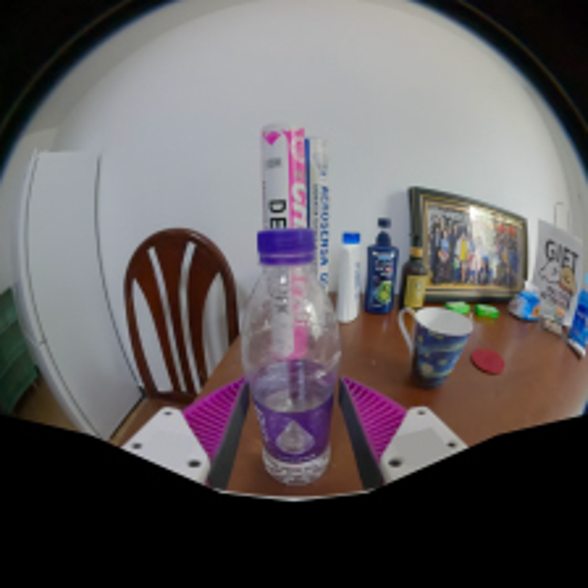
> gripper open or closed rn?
open, jaws apart
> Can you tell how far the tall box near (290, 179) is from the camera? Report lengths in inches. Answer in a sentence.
From the look of it, the tall box near (290, 179) is 11.4 inches from the camera.
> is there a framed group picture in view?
Yes, there's a framed picture of a group of people at the back right.
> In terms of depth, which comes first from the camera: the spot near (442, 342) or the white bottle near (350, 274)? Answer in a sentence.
In this photo, of the spot near (442, 342) and the white bottle near (350, 274), the one closer to the camera is the spot near (442, 342).
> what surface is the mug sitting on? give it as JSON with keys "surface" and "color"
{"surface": "table", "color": "brown"}
